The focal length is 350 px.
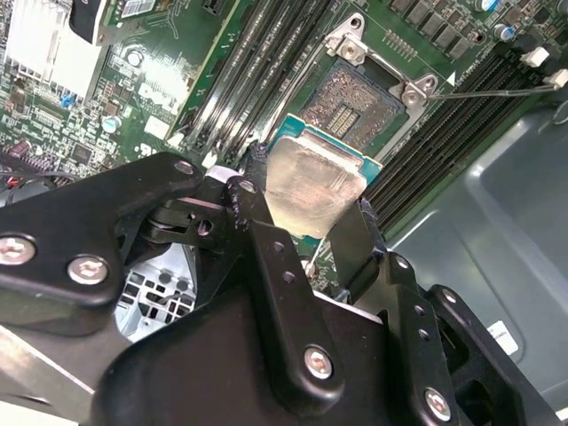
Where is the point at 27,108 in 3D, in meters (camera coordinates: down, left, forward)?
(-0.064, 0.159, 0.217)

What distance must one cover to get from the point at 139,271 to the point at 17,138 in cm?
13.6

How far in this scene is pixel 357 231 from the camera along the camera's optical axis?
14.0cm

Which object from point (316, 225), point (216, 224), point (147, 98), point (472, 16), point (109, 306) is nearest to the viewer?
point (109, 306)

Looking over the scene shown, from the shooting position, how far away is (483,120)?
215 mm

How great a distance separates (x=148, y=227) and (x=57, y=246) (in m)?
0.04

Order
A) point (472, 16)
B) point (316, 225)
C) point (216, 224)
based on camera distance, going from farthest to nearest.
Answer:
point (472, 16) → point (316, 225) → point (216, 224)

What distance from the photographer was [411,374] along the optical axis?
0.232 feet

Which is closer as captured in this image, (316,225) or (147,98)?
(316,225)

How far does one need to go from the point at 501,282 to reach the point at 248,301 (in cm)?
16.0

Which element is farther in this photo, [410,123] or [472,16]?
[410,123]

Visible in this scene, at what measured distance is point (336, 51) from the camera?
0.19 m

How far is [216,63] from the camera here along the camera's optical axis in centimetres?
18.2

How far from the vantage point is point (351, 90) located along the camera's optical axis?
20.5 centimetres

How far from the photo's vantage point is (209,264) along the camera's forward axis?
0.11m

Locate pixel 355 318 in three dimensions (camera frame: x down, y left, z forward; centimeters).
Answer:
(2.7, -1.8, 8.8)

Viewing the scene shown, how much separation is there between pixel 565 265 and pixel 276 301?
0.16 metres

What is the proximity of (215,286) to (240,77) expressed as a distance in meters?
0.14

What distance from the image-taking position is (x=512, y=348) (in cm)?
15.9

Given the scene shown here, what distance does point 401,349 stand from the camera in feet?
0.25

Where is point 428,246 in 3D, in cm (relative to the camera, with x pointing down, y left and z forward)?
(2.4, -9.9, 23.8)

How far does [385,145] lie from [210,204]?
0.503 feet

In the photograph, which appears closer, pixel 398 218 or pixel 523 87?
pixel 523 87
